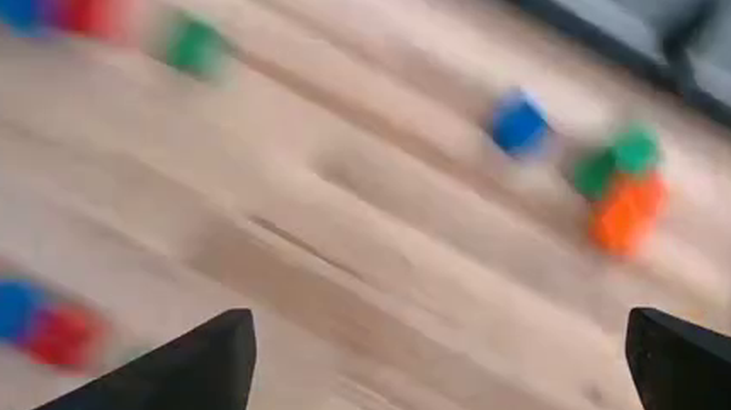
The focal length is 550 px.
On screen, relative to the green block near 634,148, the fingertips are lower.
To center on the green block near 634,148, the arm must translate right.
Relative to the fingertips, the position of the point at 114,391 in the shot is lower.
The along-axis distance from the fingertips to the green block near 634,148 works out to 253mm.
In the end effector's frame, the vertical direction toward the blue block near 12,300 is down.
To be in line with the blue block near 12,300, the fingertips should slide 226mm to the left.
